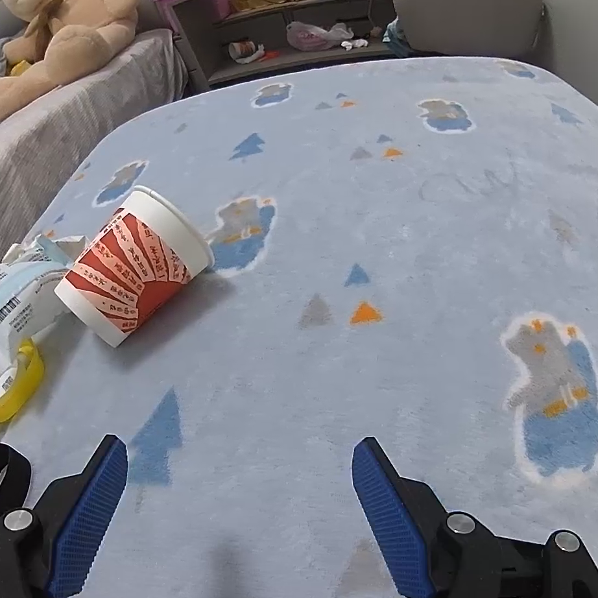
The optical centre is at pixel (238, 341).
Along the camera axes (x right, y down, z forward), how far is the red-and-white paper cup from the camera in each direction? Give signed values in meters. (-0.051, -0.048, 0.211)
